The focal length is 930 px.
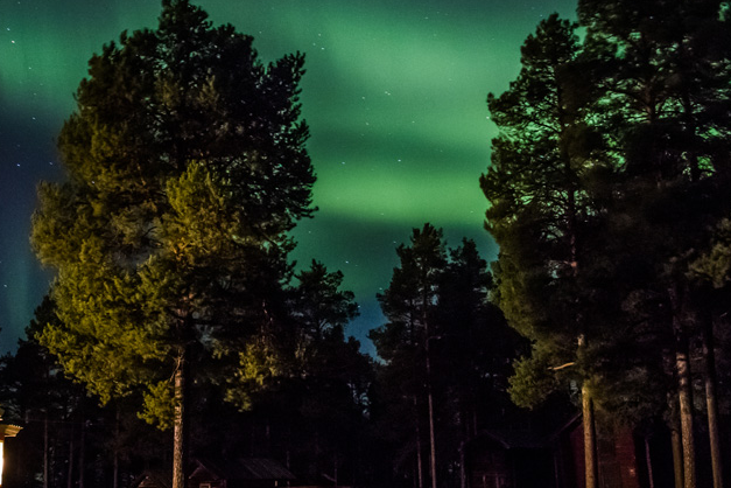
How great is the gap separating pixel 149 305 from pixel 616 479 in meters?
34.4

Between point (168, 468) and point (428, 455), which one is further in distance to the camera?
point (428, 455)

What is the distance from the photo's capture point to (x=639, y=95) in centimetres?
2777

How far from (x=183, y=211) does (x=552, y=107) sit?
52.9 ft

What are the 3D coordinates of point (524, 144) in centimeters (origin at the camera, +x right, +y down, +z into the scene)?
(546, -349, 3292)

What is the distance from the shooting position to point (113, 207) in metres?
24.2

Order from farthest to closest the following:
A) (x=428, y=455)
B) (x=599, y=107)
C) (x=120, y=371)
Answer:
(x=428, y=455) > (x=599, y=107) > (x=120, y=371)

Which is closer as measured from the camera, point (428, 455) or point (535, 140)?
point (535, 140)

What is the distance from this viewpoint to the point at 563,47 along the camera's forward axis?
3289 cm

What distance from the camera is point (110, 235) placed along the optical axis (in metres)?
24.1

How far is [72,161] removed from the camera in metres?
24.2

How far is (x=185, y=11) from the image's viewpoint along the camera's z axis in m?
24.3

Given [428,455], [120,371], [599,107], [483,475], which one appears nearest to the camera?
[120,371]

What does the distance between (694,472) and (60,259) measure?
692 inches

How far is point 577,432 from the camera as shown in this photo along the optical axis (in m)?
51.4

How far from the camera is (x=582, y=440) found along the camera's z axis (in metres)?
50.8

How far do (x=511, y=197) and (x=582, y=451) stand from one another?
22.8 metres

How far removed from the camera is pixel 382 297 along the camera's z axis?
70457 mm

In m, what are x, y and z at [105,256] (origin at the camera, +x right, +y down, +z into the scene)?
(-6.75, 0.33, 23.73)

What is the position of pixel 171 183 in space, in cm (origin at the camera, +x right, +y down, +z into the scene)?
(-468, -144, 2217)

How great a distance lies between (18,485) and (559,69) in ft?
196

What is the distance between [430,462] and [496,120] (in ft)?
134

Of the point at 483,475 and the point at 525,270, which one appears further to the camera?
the point at 483,475
